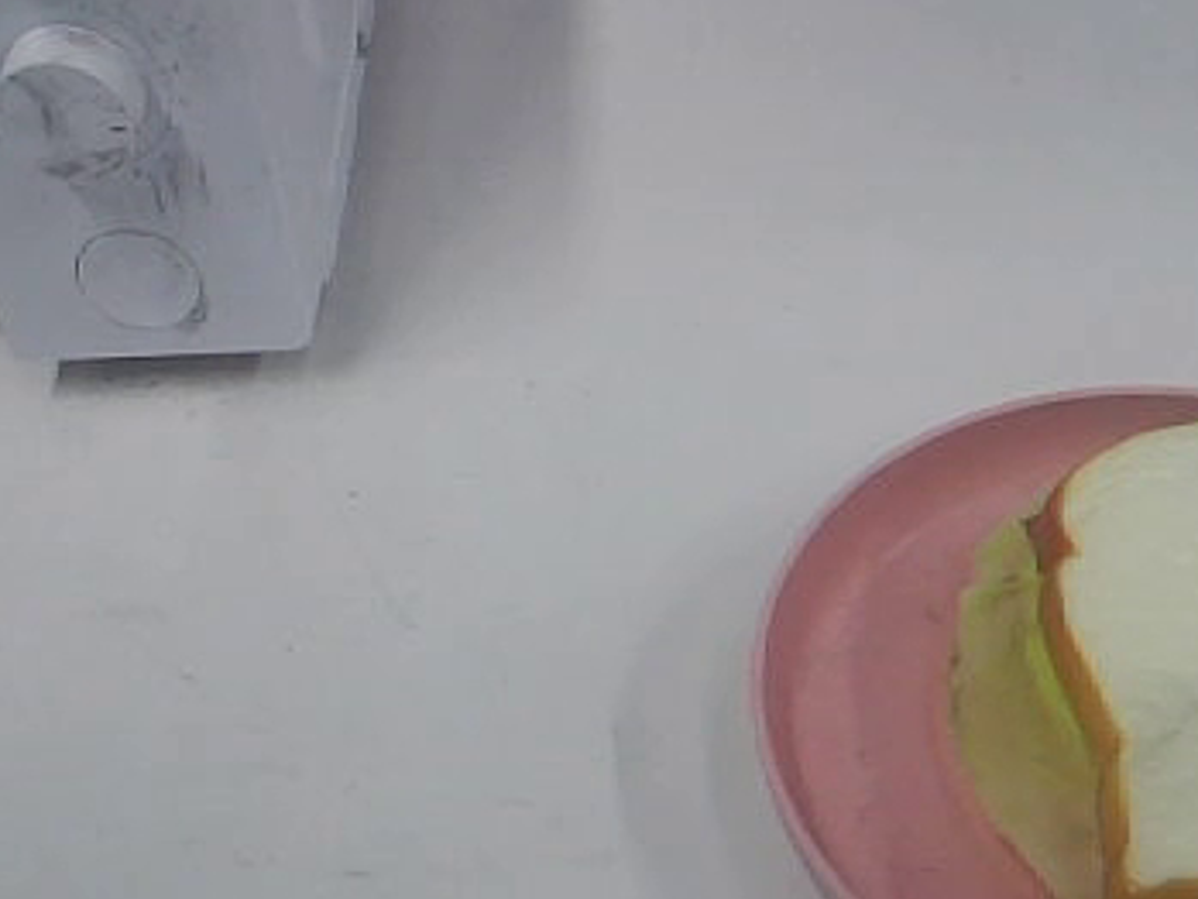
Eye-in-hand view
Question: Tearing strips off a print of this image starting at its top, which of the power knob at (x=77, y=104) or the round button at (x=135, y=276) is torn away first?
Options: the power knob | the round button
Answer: the power knob

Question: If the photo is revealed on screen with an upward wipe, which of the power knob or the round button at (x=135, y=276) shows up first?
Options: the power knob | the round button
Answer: the round button

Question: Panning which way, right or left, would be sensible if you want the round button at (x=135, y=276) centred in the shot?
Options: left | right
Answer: left

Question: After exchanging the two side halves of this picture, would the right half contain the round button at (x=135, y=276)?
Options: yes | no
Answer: yes

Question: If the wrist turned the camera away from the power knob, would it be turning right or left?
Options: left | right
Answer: right

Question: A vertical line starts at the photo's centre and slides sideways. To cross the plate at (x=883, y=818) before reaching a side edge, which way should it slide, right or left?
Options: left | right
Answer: right

